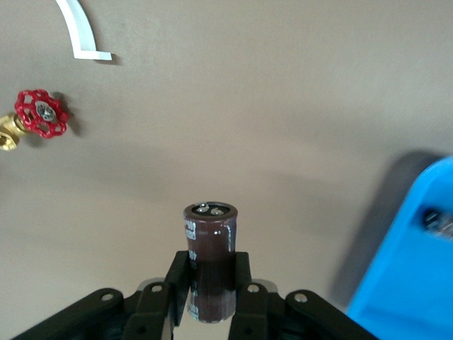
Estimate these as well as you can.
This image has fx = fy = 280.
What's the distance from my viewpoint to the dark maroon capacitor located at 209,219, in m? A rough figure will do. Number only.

0.14

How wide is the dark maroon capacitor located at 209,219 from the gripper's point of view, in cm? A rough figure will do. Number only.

2

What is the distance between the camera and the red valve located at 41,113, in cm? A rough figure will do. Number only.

27

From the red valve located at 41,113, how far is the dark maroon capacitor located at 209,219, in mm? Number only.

235

